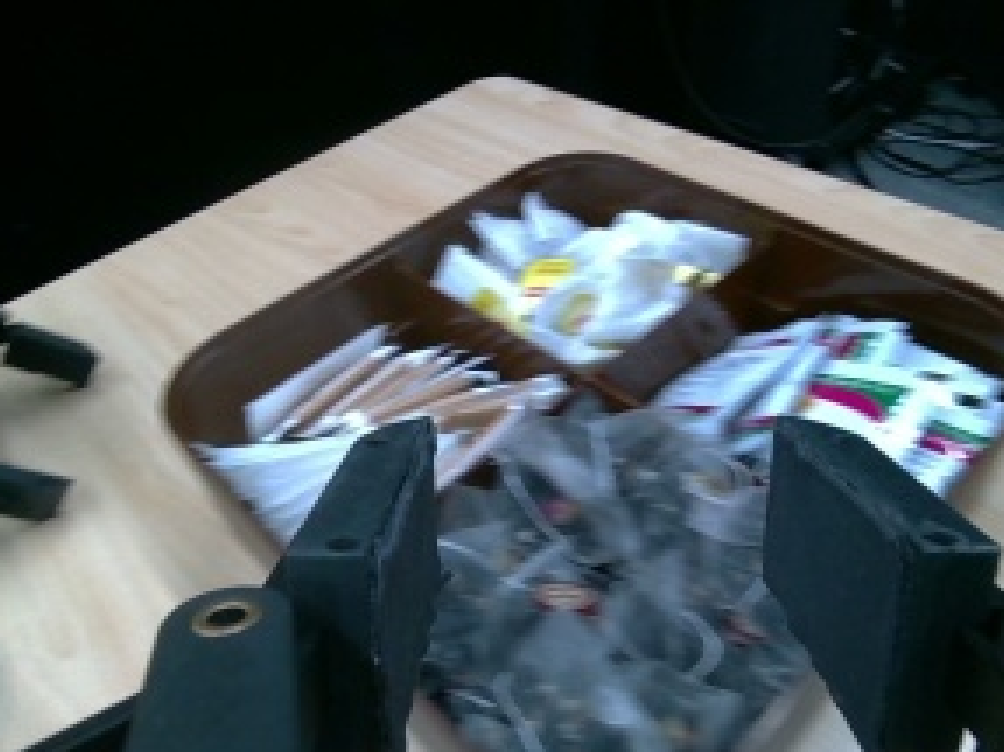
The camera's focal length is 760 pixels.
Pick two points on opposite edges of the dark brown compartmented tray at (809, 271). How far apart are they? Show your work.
Real size ≈ 28.9 cm
Opposite edges: (257, 311), (981, 289)
Size in pixels = √((981 - 257)² + (311 - 289)²) = 724 px
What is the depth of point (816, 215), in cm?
44.9
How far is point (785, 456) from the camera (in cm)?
9.4
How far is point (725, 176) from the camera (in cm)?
49.0
